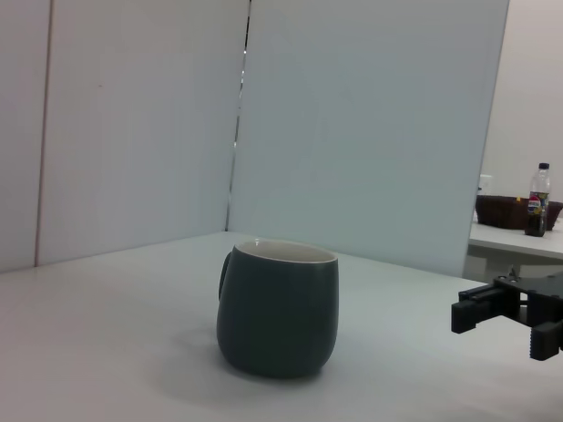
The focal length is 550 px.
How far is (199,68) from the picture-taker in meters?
0.86

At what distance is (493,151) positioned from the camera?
209.9 cm

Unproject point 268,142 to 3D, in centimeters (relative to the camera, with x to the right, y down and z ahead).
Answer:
(-2.4, -12.2, 98.7)

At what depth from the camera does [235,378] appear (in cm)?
39.7

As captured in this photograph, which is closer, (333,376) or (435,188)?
(333,376)

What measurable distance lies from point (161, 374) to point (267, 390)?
0.07m

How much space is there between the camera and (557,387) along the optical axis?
453 mm

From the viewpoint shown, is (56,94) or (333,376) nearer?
(333,376)

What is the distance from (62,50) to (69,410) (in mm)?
409

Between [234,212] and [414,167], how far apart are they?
336mm

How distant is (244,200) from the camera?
1.01 metres

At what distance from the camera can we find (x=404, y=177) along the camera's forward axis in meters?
0.89

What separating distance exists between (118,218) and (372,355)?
0.40 meters

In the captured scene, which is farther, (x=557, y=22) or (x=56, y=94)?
(x=557, y=22)

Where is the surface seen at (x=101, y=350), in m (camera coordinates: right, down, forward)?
(-0.136, 0.105, 0.418)

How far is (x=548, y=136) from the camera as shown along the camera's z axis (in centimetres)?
203.1

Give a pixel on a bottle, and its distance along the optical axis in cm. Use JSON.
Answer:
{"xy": [537, 200], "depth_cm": 140.6}

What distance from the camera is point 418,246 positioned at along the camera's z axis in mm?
888
